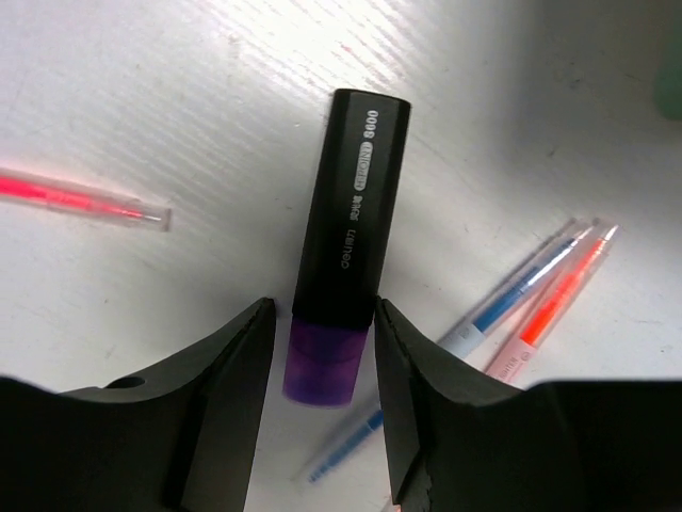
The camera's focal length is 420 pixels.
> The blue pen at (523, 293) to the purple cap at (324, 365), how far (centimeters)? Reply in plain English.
Roughly 7.8 centimeters.
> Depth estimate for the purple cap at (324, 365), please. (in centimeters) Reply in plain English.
The purple cap at (324, 365) sits about 14.0 centimeters away.
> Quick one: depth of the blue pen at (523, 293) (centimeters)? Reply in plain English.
The camera is 15.4 centimeters from the blue pen at (523, 293).
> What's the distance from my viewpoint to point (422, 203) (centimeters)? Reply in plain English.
It's roughly 14.1 centimeters from the lens.
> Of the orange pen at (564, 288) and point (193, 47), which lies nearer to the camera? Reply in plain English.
Point (193, 47) is nearer the lens.
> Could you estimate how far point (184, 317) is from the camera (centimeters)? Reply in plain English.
14.7 centimeters.
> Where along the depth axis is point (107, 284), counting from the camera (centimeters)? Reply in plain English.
14.1 centimeters or so.
